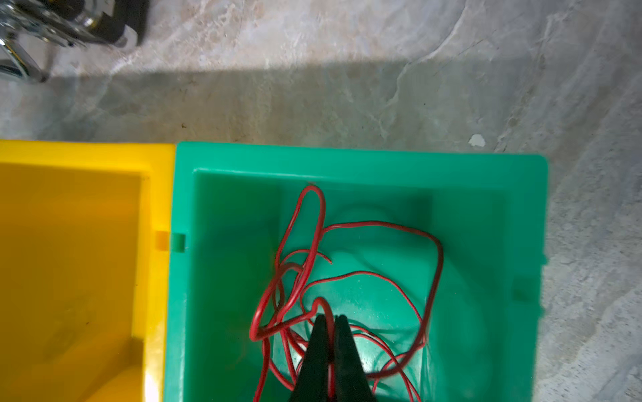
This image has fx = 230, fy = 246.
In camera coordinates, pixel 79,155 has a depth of 3.7 in.
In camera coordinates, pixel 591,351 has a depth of 4.9 in.
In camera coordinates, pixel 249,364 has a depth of 4.8 in.
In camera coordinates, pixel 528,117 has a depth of 5.1 in.
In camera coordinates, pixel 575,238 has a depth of 4.9 in.
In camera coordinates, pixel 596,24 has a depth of 4.8 in.
